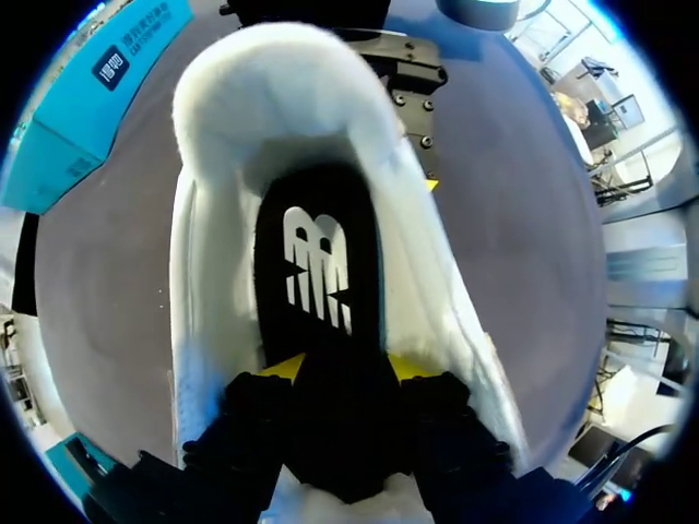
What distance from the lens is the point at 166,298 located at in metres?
0.130

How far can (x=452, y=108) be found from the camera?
0.520 feet

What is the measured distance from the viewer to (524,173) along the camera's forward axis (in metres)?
0.162

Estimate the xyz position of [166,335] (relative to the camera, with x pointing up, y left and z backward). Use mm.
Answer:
(-51, 136, -129)

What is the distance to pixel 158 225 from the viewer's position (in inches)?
5.18

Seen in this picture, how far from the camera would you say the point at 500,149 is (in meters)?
0.161

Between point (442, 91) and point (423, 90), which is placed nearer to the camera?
point (423, 90)

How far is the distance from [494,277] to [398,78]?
150mm

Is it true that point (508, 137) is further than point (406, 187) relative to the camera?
Yes

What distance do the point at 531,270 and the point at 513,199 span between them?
0.064 metres

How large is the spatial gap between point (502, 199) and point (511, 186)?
0.072ft

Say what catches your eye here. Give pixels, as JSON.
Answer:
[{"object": "black insole", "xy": [318, 274]}]

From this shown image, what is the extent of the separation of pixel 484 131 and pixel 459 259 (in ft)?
0.430

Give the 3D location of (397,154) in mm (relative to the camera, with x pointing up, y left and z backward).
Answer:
(30, -13, -54)

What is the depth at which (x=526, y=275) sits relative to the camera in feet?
0.511

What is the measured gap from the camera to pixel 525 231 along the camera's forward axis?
0.158 meters

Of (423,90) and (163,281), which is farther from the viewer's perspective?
(163,281)

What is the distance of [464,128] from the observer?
0.158 meters
